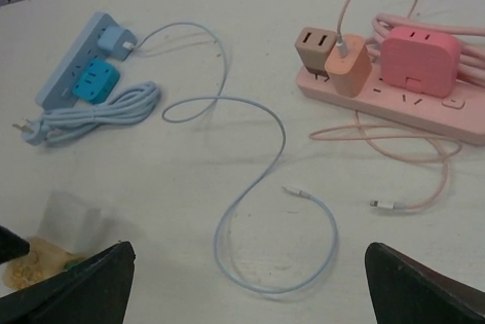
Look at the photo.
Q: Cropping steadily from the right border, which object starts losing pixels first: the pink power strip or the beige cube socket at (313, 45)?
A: the pink power strip
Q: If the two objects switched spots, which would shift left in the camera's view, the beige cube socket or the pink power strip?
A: the pink power strip
